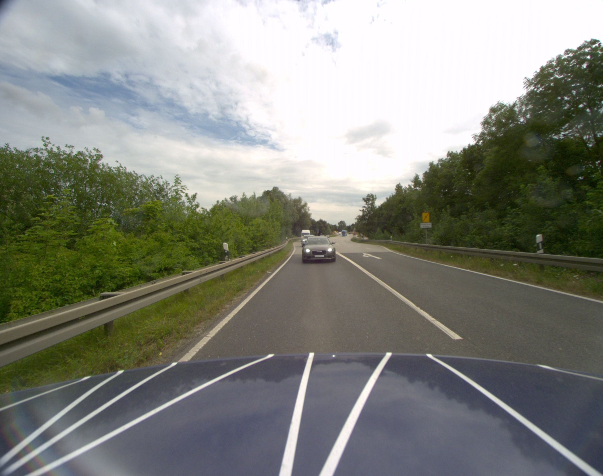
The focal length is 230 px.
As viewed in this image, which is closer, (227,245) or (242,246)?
(227,245)

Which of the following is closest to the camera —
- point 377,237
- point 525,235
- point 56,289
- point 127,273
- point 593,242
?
point 56,289

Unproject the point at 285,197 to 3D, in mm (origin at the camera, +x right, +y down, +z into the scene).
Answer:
(-4230, -10873, 61812)

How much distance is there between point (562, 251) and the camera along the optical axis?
7.74 m

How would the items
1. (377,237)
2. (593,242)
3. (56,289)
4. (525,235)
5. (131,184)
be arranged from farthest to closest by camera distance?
(377,237)
(131,184)
(525,235)
(593,242)
(56,289)

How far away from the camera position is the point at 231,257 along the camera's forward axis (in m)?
12.0

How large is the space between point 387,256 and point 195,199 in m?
12.4

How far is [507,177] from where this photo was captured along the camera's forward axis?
1662cm

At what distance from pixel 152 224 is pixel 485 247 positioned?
52.5 feet

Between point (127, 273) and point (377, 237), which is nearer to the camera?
point (127, 273)

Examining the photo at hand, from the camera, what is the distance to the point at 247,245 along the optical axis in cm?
1603

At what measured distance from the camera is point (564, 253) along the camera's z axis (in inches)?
307

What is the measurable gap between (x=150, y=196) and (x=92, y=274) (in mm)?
7265

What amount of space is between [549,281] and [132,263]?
11655mm

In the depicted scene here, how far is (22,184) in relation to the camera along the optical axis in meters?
8.30

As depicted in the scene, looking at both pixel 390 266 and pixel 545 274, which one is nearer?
pixel 545 274

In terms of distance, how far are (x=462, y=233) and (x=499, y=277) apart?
8959 millimetres

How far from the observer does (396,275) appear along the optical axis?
8588 mm

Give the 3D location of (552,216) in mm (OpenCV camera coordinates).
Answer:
(10770, -929, 9266)

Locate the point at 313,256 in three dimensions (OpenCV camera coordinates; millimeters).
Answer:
(656, 996, 12022)

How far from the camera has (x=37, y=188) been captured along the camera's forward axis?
871 cm

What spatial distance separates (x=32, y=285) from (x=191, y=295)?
2.39 meters

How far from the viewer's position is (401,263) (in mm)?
11808
